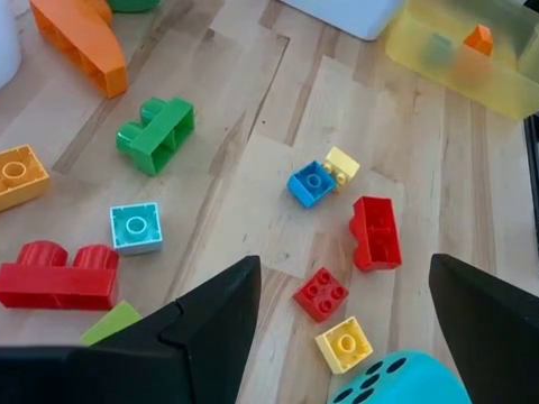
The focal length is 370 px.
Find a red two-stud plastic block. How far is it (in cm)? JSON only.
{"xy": [37, 284], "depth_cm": 22.0}
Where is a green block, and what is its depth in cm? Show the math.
Position in the image: (149, 140)
Edges: (131, 159), (184, 101)
Span in pixels = sqrt((184 - 131)**2 + (159 - 101)**2) = 79 px
Physical span ~ 6.6 cm
Distance = focal length * physical span / span in pixels = 370 * 6.6 / 79 = 30.9 cm
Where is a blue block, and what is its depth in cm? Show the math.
Position in the image: (137, 236)
Edges: (133, 204), (139, 252)
Span in pixels = sqrt((139 - 133)**2 + (252 - 204)**2) = 48 px
Physical span ~ 3.6 cm
Distance = focal length * physical span / span in pixels = 370 * 3.6 / 48 = 27.8 cm
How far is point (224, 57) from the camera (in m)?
0.39
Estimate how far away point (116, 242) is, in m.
0.25
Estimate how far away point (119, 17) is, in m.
0.37
